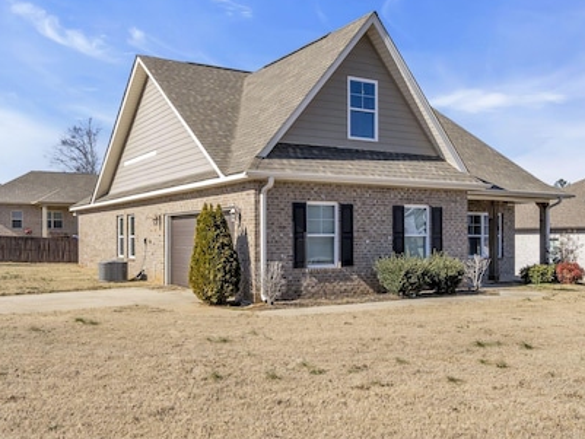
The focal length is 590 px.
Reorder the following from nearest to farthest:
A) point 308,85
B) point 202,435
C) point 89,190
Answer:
point 202,435
point 308,85
point 89,190

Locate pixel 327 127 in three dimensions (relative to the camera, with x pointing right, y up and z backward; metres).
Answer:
(0.93, 2.41, -15.62)

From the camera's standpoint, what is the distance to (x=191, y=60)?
21.4 m

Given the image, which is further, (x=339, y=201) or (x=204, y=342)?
(x=339, y=201)

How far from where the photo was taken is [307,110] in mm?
15326

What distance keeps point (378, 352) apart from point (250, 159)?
23.0 feet

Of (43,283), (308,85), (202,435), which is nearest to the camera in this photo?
(202,435)

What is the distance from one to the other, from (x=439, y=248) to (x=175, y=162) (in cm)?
832

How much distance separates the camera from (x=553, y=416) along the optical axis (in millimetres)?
5399

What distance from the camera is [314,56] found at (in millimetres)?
17109

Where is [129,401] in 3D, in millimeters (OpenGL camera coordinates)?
(-1622, -1814, -5914)

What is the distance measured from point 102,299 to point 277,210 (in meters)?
5.09

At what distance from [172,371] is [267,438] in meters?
2.61

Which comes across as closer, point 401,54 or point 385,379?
point 385,379

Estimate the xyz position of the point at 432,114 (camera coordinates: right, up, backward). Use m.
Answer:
(3.92, 2.94, -16.51)

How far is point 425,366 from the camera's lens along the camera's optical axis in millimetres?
7410

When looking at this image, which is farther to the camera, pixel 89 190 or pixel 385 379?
pixel 89 190

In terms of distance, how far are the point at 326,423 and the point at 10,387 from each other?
3.53m

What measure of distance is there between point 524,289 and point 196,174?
34.0 ft

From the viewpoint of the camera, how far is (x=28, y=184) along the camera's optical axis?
42591 mm

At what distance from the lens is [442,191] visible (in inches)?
646

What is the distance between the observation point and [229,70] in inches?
849

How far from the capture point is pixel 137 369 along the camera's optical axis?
23.8 feet
